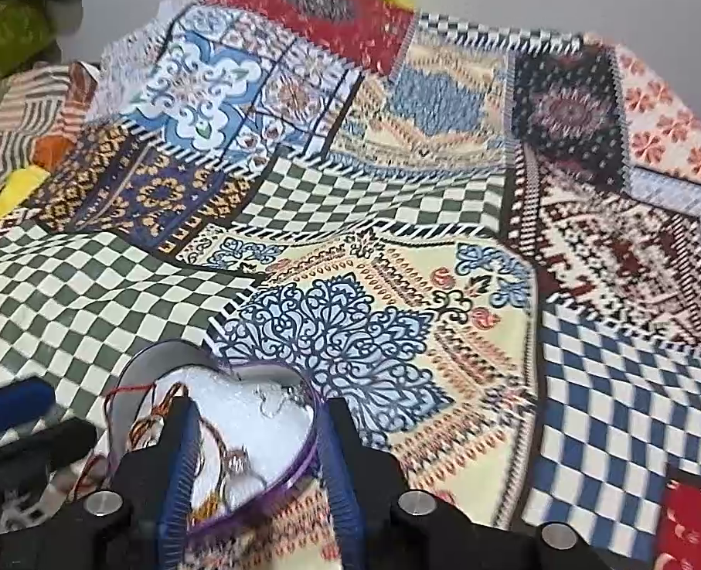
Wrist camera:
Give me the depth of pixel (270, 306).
It's about 26.1 cm away.
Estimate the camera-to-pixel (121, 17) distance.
123.4 cm or so.
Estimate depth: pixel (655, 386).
22.3 cm from the camera.
